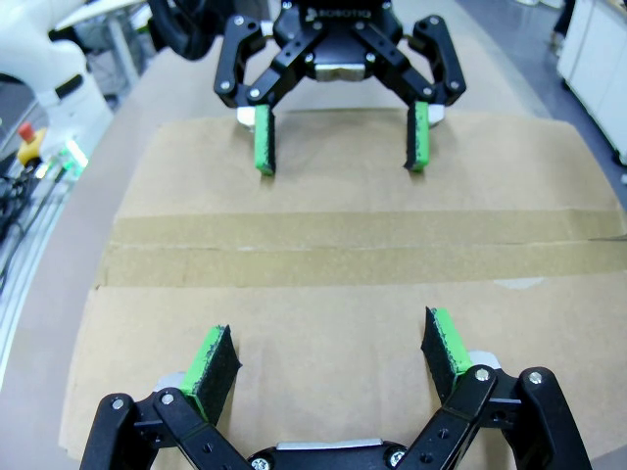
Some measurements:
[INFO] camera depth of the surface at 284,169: 23.3 cm
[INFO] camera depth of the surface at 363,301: 17.0 cm
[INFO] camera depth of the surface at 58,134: 52.8 cm
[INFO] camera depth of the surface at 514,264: 17.1 cm
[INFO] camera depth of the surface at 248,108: 21.8 cm
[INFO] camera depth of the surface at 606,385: 12.5 cm
